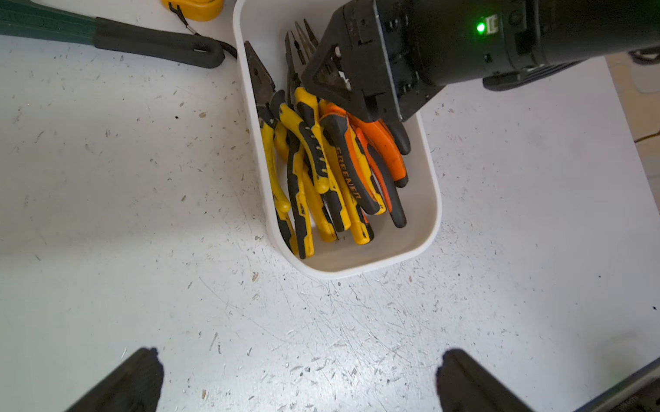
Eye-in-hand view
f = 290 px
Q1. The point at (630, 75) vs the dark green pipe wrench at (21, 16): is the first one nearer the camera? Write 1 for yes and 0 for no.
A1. 0

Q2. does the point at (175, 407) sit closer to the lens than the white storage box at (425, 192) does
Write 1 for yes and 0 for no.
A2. 1

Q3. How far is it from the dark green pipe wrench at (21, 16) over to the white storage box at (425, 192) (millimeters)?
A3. approx. 365 millimeters

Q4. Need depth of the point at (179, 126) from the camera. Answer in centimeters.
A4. approx. 25.2 centimeters

